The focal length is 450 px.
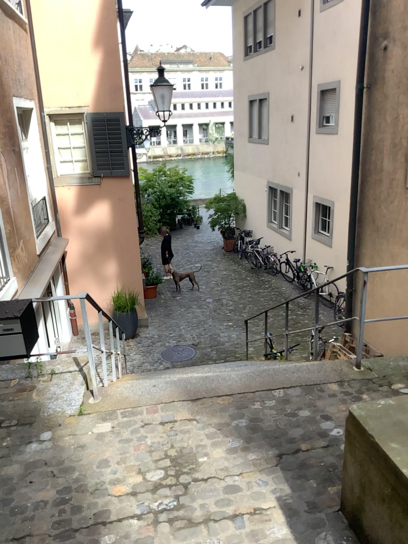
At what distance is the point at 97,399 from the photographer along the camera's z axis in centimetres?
358

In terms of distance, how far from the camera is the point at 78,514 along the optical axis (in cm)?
251

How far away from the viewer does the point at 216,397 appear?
3551 millimetres

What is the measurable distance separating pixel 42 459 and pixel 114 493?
621mm

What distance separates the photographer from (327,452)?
9.43 feet

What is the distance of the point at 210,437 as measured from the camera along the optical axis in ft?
10.1

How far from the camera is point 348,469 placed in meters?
2.27

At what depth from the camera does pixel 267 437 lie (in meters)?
3.05

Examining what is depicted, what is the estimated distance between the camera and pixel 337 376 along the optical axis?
374 cm

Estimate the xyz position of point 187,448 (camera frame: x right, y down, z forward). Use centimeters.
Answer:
(-11, 121, 299)

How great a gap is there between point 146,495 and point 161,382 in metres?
1.22

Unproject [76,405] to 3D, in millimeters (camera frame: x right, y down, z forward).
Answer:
(-986, 1089, 3506)

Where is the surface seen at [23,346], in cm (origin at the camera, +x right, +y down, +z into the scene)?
(-123, 55, 308)

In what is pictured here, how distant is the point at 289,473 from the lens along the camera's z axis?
2.72m

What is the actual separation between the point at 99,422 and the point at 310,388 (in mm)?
1649
